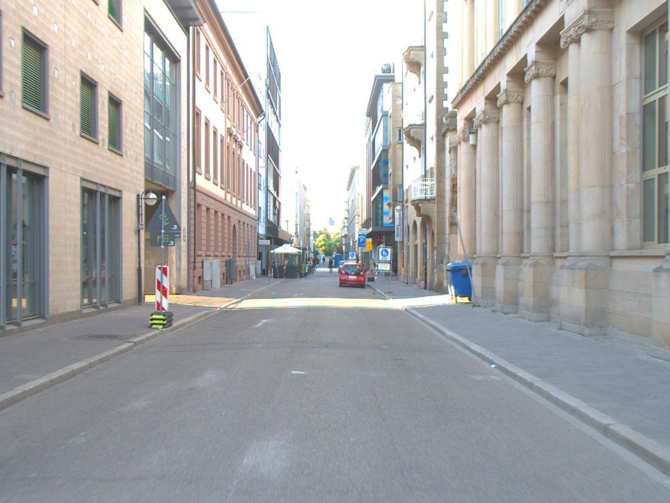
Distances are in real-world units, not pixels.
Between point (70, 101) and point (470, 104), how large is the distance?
14.1 metres

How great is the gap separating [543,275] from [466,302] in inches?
312

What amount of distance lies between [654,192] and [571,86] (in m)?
2.99

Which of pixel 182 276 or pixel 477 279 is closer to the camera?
pixel 477 279

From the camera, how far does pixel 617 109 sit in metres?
14.2

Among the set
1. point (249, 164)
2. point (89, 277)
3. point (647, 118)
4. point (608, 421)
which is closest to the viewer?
point (608, 421)

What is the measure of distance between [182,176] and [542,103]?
18.2m

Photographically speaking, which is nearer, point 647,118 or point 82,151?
point 647,118

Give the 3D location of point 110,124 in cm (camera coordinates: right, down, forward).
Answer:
(-645, -346, 2148)

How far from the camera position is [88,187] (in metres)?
19.6

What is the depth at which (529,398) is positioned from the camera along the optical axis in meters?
8.81

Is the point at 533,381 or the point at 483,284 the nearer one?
the point at 533,381

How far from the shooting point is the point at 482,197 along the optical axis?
2471 cm

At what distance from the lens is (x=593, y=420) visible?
7.54 m

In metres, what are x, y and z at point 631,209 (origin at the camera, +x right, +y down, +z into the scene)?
(5.42, -0.72, 13.67)

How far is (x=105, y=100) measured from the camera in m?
21.0

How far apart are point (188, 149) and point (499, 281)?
17342 millimetres

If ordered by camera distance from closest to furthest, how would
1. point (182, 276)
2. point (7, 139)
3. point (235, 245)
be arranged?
point (7, 139) < point (182, 276) < point (235, 245)

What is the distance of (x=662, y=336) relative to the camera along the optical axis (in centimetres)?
1099

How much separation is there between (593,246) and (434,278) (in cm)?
2310

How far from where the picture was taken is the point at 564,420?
764 centimetres

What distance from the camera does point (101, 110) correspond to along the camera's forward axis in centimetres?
2056

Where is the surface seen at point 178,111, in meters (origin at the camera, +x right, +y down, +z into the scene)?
(-6.65, -5.69, 31.83)
